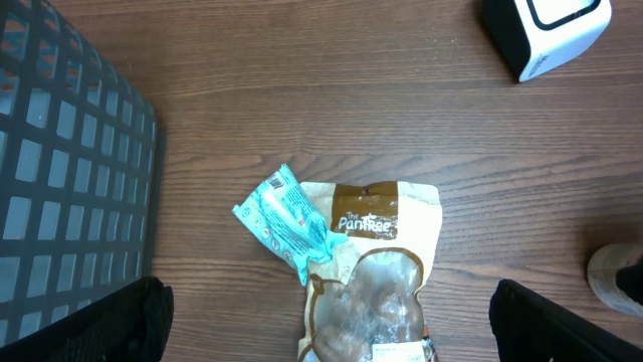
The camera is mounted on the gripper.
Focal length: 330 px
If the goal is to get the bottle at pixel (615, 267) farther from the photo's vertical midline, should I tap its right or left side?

left

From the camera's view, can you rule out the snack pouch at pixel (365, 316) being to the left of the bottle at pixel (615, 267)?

no

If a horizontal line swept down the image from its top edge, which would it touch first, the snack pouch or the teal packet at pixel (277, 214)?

the teal packet

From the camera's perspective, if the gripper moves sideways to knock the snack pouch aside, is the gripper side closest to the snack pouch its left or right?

right

